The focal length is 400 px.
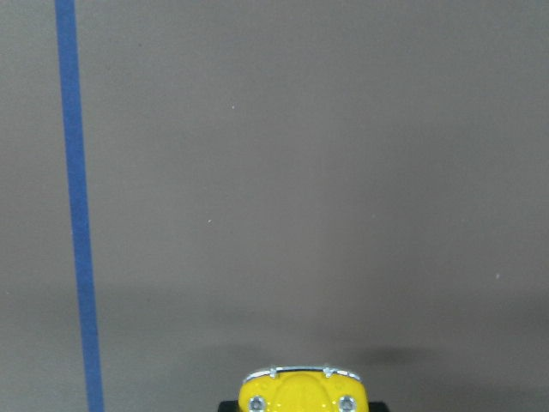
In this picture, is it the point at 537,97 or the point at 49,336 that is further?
the point at 49,336

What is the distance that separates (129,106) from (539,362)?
270 millimetres

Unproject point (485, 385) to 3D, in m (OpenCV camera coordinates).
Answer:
(0.124, 0.105, 0.233)

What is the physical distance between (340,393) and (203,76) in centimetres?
15.8

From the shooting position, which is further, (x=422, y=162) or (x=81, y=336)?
(x=81, y=336)

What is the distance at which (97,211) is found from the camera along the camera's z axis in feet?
0.722

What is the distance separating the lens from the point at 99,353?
23.8 cm

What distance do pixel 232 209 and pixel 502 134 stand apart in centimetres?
14.5

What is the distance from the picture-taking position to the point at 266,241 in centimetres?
22.0

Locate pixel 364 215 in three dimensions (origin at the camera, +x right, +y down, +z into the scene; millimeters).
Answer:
(49, 4, 215)

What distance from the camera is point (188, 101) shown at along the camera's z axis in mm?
206

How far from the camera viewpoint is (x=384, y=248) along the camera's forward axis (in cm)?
21.8

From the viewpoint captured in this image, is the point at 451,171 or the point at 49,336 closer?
the point at 451,171

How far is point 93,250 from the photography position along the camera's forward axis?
225 millimetres

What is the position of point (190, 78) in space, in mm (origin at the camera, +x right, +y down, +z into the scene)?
(-43, -66, 204)

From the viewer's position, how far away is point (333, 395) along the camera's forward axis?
0.141 m

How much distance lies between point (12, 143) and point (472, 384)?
0.293 metres

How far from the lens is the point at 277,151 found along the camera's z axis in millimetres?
210

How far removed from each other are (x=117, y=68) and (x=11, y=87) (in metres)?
0.058

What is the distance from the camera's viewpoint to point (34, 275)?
229 mm

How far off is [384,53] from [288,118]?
2.24 inches
